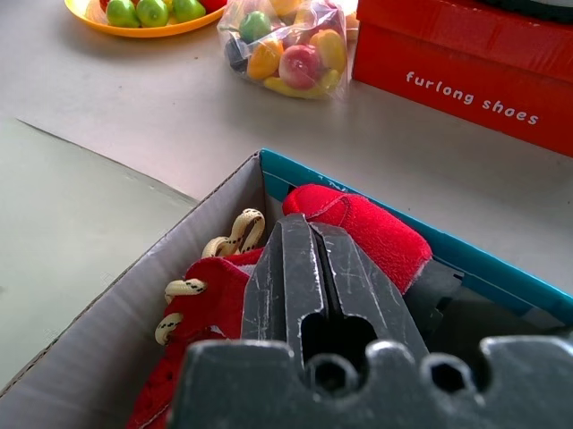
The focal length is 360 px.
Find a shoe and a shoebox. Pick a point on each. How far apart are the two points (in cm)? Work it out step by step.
Shoe: pixel (400, 252), depth ≈ 10.3 cm
Shoebox: pixel (82, 383), depth ≈ 12.3 cm
Offset across the image ≈ 11.5 cm
Depth offset = 12.3 − 10.3 = 2.0 cm
Distance = √(offset across the image² + depth offset²) = √(11.5² + 2.0²) = 11.7 cm
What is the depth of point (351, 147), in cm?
27.3
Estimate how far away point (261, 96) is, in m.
0.313
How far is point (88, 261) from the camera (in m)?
0.213
